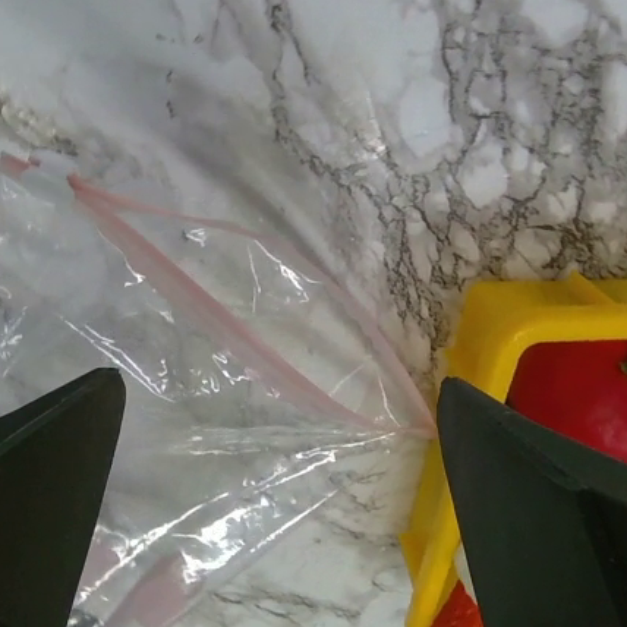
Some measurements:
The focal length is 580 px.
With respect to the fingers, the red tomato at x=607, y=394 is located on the right.
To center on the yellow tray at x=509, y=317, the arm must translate right.
